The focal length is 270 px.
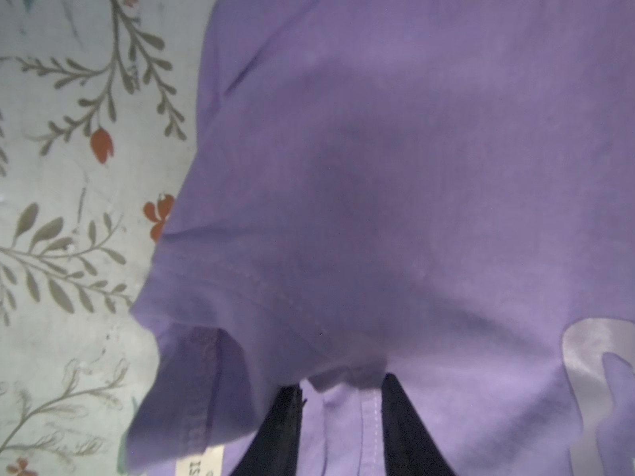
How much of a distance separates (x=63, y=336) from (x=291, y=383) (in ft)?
0.306

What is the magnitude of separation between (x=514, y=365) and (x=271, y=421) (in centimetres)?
8.9

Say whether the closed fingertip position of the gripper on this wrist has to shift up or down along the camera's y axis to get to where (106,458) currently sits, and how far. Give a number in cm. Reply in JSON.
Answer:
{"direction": "down", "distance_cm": 3.6}

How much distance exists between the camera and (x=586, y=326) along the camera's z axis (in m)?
0.090

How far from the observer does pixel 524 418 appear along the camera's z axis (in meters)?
0.098

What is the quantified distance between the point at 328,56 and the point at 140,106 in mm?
65

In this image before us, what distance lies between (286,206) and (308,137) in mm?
23

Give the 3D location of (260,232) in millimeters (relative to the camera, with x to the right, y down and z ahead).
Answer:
(-20, -2, 98)

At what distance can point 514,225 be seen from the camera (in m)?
0.087

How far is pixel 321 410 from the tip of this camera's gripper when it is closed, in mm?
17

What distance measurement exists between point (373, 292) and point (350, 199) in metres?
0.033

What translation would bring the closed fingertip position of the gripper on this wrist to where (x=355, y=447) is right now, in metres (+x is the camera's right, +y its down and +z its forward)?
(0.008, 0.029, 0.014)

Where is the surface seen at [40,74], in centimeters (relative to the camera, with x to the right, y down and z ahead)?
(-9.1, -5.1, 9.7)

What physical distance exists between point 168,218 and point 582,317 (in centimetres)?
15.4

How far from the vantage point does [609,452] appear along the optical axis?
0.094 metres

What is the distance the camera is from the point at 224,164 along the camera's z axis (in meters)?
0.095

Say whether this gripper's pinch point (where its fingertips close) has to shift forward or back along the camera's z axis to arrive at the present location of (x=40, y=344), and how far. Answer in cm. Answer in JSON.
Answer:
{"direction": "forward", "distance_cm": 2.1}

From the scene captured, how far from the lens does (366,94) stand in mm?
85

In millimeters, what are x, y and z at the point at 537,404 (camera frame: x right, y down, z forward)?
(85, 60, 96)

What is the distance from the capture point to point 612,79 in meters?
0.075

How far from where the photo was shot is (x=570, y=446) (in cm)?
9.7

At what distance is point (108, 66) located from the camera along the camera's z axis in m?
0.094
